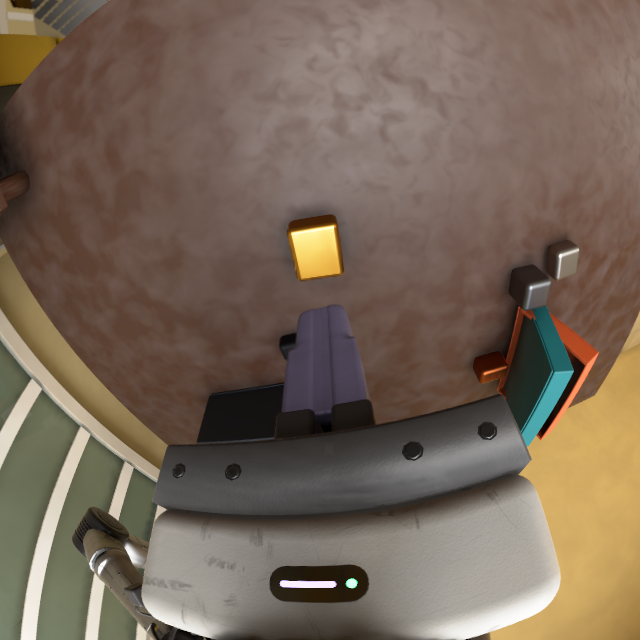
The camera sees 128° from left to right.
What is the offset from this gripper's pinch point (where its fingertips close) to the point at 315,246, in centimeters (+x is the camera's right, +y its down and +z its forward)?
(-0.9, -7.9, 13.8)

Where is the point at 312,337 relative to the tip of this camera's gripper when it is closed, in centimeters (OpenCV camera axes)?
(-0.8, -0.2, -2.6)

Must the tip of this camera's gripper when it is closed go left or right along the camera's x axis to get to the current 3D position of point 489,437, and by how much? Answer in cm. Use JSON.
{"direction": "right", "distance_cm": 3.2}

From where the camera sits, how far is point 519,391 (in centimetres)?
36.3

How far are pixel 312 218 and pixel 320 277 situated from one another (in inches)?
2.39

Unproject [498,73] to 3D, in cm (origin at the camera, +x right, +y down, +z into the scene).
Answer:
(18.2, -25.2, 17.4)

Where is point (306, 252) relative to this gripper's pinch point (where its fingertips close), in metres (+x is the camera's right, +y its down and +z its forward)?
(-0.018, -0.074, 0.142)

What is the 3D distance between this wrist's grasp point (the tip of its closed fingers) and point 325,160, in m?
0.20

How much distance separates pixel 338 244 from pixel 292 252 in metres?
0.04

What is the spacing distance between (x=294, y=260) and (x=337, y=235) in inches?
1.94

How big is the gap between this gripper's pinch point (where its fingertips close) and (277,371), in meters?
0.31

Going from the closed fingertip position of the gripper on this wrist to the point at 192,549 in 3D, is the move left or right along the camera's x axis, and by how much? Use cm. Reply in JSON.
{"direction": "left", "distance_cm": 3.4}

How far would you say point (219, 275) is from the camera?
1.061 ft

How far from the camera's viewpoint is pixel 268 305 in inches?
13.85

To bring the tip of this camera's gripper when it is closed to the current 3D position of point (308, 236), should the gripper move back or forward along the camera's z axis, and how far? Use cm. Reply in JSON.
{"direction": "forward", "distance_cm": 13.1}

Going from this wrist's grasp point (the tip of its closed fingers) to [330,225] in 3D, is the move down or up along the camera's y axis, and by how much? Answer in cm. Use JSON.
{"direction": "up", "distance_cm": 9.7}

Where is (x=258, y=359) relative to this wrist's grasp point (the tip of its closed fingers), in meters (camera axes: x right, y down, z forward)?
(-0.095, 0.049, 0.279)

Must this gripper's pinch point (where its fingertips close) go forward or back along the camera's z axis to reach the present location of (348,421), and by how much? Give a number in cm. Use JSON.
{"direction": "back", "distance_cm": 5.9}

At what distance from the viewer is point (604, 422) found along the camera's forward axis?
52.58 inches

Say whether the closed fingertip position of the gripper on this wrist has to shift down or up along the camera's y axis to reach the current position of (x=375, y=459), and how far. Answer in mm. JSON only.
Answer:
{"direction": "down", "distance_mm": 22}
